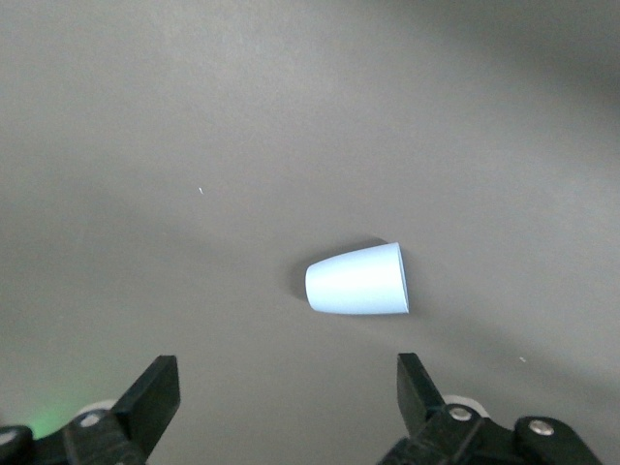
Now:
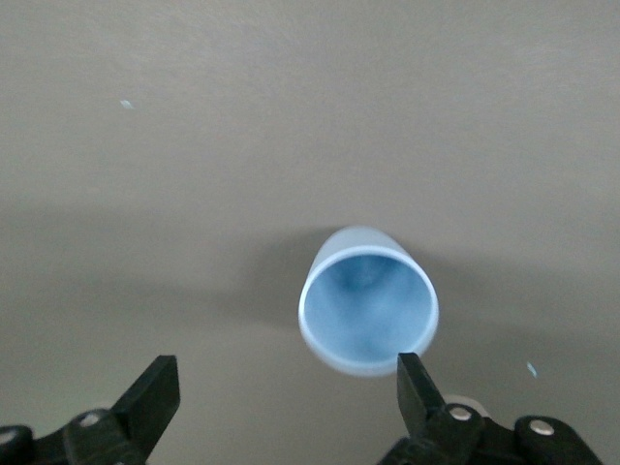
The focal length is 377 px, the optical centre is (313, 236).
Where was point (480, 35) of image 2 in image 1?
[425, 211]
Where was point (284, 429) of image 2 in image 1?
[244, 422]
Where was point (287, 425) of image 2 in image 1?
[247, 420]
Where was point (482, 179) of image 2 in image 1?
[410, 297]
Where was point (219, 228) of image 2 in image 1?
[238, 280]
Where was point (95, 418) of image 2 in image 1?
on the gripper
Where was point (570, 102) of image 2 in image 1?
[473, 265]
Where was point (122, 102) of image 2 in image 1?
[201, 191]
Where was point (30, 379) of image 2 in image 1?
[90, 340]
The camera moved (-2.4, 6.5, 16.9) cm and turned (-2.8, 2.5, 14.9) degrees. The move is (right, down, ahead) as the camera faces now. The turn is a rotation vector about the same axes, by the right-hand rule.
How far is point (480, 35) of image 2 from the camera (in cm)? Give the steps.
Match in image 1: (425, 211)
Lens distortion: small
Corrected for the turn = (425, 211) rotated by (2.8, -2.5, -14.9) degrees = (396, 167)
Parallax in y = 167 - 35 = 132 px
Pixels from centre = 167 - 236 = -69 px
Depth = (focal length * move down - pixels from centre * move ahead) / parallax = (377 * 6.5 - (-69) * 16.9) / 132 = (2450.5 - (-1166.1)) / 132 = 3616.6 / 132 = 27.4 cm
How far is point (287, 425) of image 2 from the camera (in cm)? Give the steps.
Match in image 1: (247, 420)
Lens distortion: small
Corrected for the turn = (247, 420) rotated by (2.8, -2.5, -14.9) degrees = (278, 411)
Parallax in y = 411 - 425 = -14 px
Pixels from centre = 411 - 236 = 175 px
Depth = (focal length * move down - pixels from centre * move ahead) / parallax = (377 * 6.5 - 175 * 16.9) / (-14) = (2450.5 - 2957.5) / (-14) = -507 / (-14) = 36.2 cm
